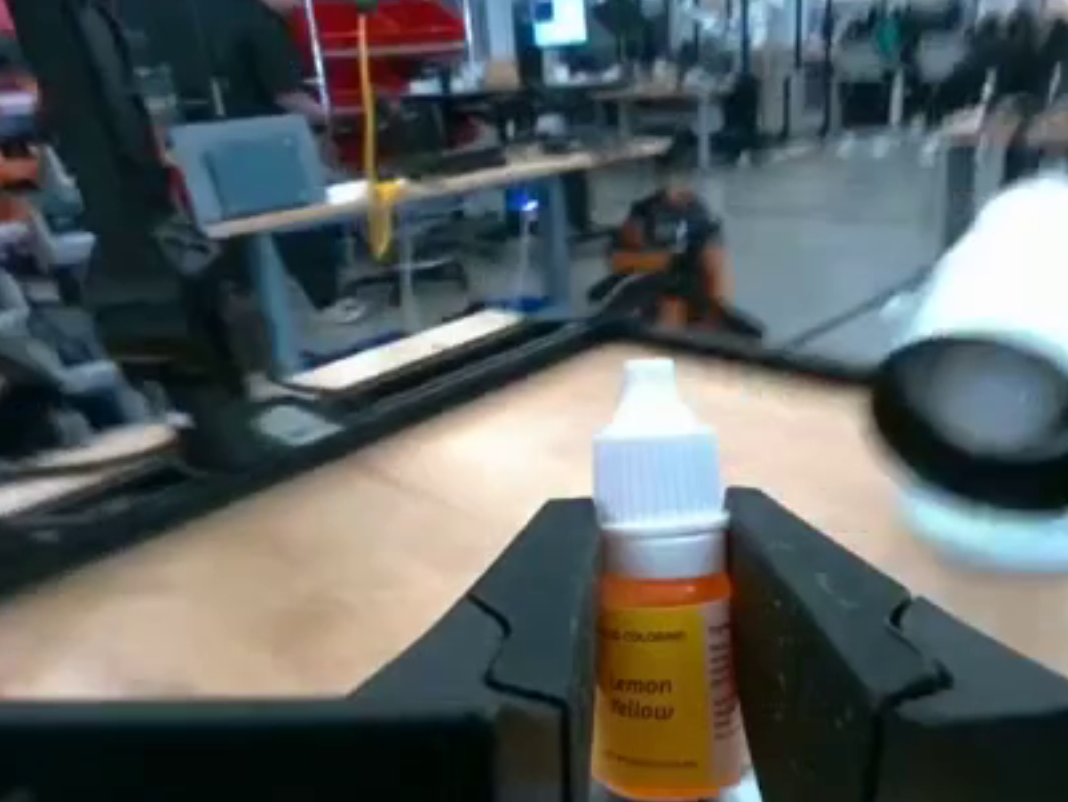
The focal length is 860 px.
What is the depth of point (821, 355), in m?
0.701
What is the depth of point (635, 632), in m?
0.093
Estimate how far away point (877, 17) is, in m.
4.613
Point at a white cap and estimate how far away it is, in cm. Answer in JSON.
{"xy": [656, 446], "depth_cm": 9.9}
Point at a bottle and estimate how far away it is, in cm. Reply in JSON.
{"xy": [667, 718], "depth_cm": 9.4}
